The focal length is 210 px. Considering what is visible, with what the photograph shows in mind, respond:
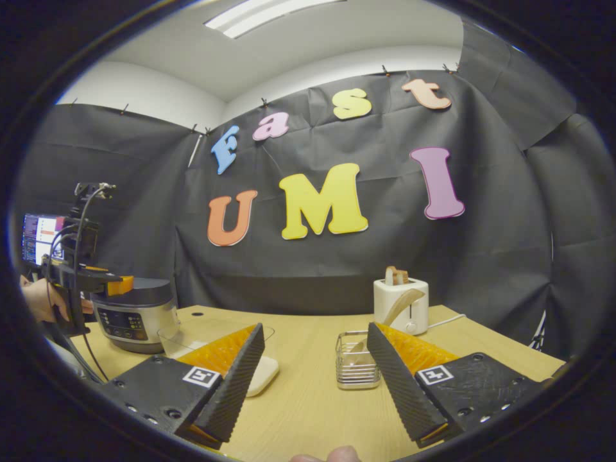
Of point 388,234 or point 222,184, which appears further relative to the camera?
point 222,184

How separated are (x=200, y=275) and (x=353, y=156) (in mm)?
1026

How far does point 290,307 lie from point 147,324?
1.888 feet

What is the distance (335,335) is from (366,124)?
93.3cm

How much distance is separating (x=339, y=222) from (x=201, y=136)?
131.8 centimetres

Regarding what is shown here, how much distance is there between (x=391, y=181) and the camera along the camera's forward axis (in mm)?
717

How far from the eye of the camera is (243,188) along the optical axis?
1.025 metres

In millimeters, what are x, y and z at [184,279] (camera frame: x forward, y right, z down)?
(1082, -746, 310)

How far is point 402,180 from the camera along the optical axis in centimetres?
69.7

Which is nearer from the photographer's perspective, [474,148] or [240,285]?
[474,148]

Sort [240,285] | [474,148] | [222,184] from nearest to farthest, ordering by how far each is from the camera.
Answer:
[474,148] < [240,285] < [222,184]

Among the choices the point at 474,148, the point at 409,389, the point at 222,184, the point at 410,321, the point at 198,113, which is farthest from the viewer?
the point at 198,113

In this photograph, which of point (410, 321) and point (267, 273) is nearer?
point (410, 321)

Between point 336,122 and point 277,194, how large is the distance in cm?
47.8

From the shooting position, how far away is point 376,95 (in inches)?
31.69

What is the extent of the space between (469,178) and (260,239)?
2.942ft

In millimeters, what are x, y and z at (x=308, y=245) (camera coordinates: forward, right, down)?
(820, 4, 62)

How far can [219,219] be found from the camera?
3.442ft

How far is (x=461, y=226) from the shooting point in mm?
586

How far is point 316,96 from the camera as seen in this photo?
0.960 metres

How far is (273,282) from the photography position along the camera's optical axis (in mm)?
854

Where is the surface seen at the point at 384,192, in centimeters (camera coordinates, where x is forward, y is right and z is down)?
(72.4, 27.4, -16.5)

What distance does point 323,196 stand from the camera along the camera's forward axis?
830mm
